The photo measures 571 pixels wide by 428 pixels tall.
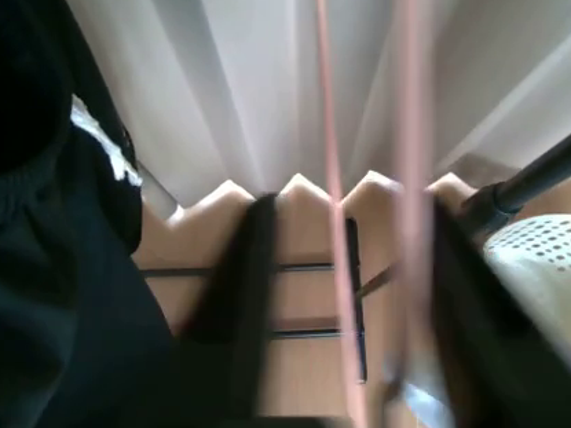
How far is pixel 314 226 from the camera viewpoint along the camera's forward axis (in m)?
1.21

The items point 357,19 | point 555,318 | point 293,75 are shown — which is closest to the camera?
point 357,19

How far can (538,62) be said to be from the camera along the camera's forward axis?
26.63 inches

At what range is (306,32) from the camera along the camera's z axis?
0.61m

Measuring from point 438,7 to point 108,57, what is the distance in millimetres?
446

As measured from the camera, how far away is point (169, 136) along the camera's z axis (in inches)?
34.42

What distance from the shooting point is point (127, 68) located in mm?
652

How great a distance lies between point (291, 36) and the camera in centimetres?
61.0

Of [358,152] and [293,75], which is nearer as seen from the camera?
[293,75]

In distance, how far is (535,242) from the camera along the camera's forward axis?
1.03 m

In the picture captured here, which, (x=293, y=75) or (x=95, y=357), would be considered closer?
(x=95, y=357)

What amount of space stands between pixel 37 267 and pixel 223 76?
0.48m

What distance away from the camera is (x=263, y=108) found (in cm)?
74.8

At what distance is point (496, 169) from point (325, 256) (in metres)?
0.48

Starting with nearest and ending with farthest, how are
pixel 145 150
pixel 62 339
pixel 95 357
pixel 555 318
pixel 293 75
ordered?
pixel 62 339, pixel 95 357, pixel 293 75, pixel 145 150, pixel 555 318

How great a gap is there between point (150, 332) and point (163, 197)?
0.70 meters

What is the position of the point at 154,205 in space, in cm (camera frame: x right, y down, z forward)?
(-31.6, -2.0, 111.5)

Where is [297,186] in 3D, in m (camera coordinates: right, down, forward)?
(0.037, -0.077, 1.251)

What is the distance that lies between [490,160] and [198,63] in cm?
72.6

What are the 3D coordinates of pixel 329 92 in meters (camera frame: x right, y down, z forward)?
(0.073, -0.199, 0.738)

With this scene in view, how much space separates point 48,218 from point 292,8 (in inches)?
17.40

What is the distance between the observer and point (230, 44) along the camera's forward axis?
58.2 centimetres

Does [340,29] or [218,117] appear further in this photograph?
[218,117]
